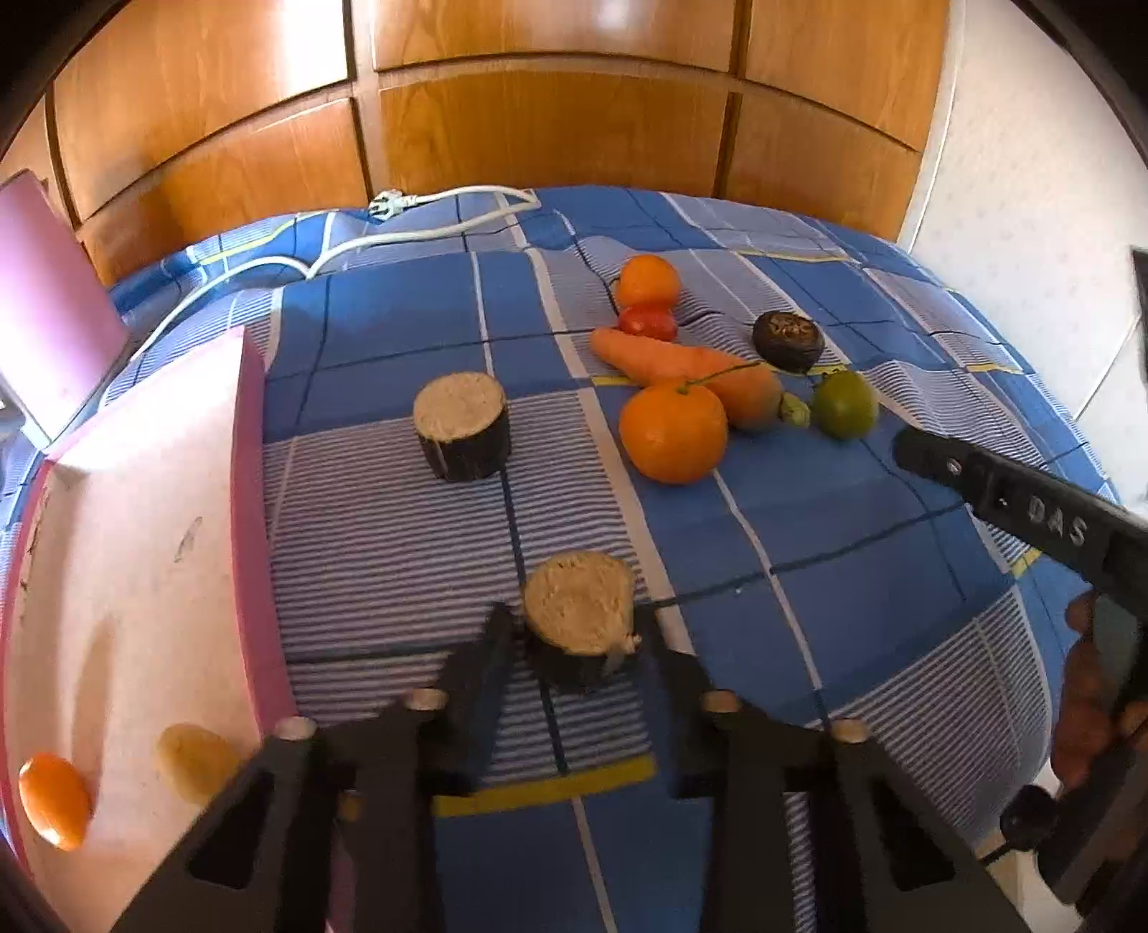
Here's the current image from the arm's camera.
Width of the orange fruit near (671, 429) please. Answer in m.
0.039
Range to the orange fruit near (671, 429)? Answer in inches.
5.7
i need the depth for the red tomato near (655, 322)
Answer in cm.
20.1
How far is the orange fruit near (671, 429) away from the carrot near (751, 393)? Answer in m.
0.048
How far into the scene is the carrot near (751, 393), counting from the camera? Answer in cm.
16.4
